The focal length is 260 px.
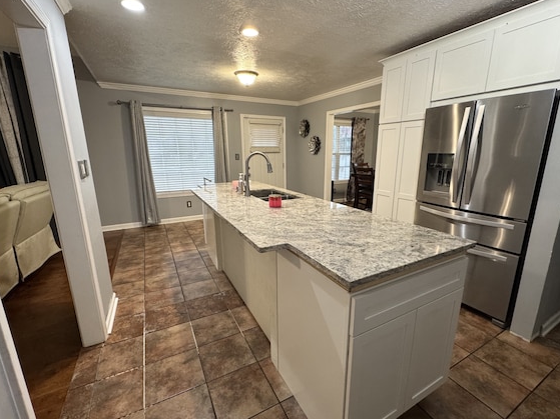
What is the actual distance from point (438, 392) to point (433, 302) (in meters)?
0.72

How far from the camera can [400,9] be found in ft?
6.39

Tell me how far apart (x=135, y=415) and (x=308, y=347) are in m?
0.98

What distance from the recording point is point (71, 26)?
232 centimetres

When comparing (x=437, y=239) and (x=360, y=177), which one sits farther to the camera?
(x=360, y=177)

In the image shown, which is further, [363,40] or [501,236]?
[363,40]

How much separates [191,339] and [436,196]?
91.9 inches

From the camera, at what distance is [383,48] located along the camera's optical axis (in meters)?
2.65

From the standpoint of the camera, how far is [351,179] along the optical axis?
6134 mm

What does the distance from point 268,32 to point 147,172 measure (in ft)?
10.7

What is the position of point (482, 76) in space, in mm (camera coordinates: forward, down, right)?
(1955, -1035, 1576)

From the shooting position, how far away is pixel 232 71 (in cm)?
353

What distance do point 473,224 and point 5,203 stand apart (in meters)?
3.84

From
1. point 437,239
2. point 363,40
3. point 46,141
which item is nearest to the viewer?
point 437,239

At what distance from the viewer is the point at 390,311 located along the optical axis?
39.7 inches

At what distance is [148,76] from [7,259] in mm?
2764

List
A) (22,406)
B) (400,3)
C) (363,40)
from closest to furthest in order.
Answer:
1. (22,406)
2. (400,3)
3. (363,40)

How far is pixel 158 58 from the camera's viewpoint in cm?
308

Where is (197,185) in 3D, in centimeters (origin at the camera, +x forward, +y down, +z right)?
(522, -47, -160)

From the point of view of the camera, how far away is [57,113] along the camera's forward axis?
1.57 meters

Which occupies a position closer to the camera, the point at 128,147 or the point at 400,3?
the point at 400,3

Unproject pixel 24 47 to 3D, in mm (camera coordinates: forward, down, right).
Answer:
(1470, -872, -1367)

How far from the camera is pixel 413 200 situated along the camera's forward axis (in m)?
2.59
